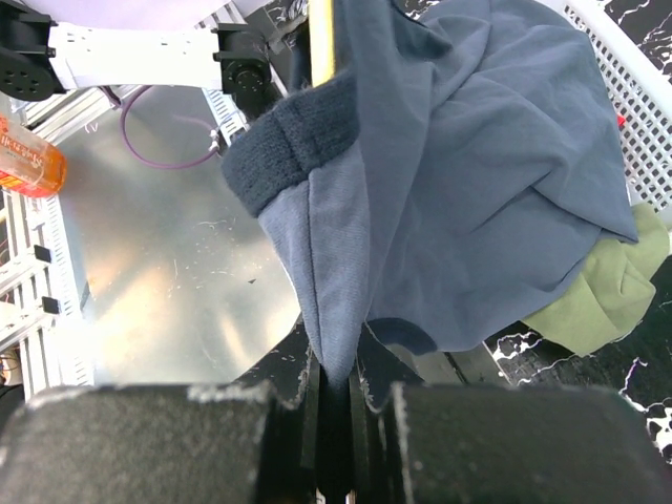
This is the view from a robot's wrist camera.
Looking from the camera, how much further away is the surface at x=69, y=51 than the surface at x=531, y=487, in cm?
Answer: 46 cm
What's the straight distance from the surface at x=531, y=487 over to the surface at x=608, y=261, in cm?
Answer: 37 cm
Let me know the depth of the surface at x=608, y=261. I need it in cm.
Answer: 33 cm
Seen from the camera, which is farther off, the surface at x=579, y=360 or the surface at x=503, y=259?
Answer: the surface at x=579, y=360
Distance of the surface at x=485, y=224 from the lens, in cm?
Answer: 34 cm
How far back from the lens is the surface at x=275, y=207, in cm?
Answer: 9 cm
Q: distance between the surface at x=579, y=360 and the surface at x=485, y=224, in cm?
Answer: 21 cm
